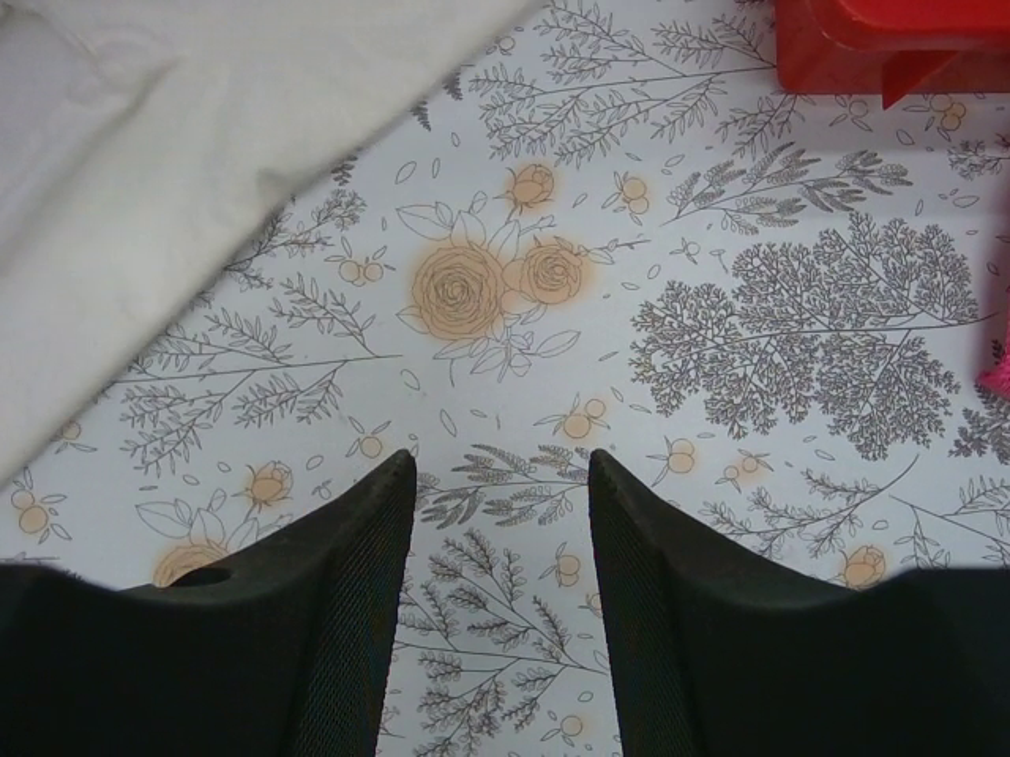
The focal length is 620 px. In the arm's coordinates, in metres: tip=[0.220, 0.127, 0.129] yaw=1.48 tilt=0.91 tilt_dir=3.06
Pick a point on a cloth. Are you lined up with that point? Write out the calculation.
Cloth: at (163, 122)
Spot straight below the gripper: (507, 441)
Error right in the picture ≈ -0.150 m
Error up in the picture ≈ 0.140 m
Picture right, in the arm's axes = (cos(yaw), sin(yaw)) = (cos(1.48), sin(1.48)) = (0.091, 0.996)
Picture up, in the arm's axes = (-sin(yaw), cos(yaw)) = (-0.996, 0.091)
Move = error right × picture right + error up × picture up = -0.150 × (0.091, 0.996) + 0.140 × (-0.996, 0.091) = (-0.153, -0.137) m
Target = tip + move = (0.220, 0.127) + (-0.153, -0.137) = (0.067, -0.010) m
Distance to move = √((-0.153)² + (-0.137)²) = 0.205 m
Lined up (within 0.02 m)? 0.205 ≥ 0.02, so no
